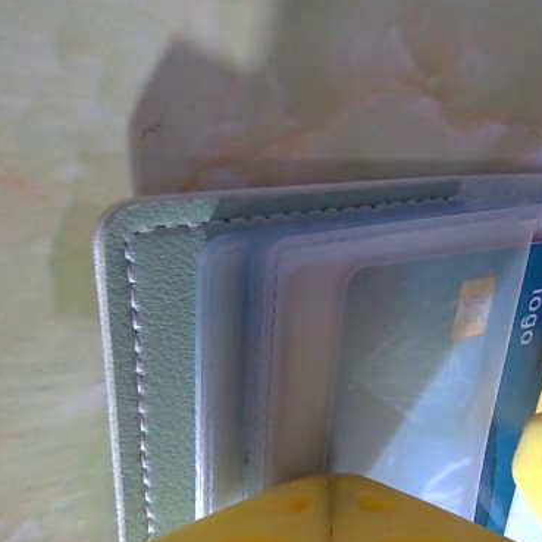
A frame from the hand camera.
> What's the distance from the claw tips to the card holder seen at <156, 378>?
34 millimeters
